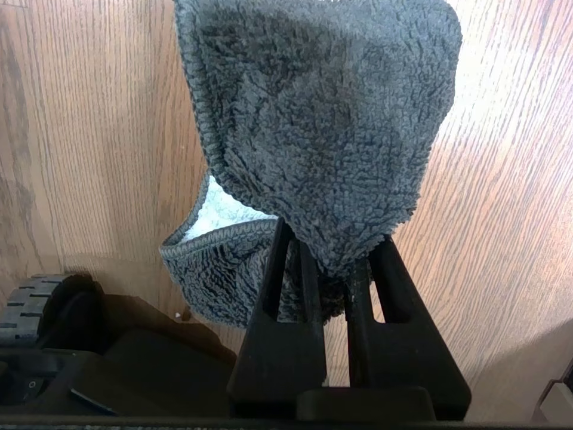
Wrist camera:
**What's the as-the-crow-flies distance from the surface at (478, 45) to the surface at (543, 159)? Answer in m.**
Roughly 0.147 m

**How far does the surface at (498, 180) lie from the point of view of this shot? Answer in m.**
Roughly 0.428 m

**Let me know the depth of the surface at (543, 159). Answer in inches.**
Roughly 16.4 in

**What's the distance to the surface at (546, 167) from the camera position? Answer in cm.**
Roughly 41.9 cm

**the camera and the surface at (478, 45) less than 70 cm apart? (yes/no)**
Yes

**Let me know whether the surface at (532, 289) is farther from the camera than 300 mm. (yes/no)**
Yes

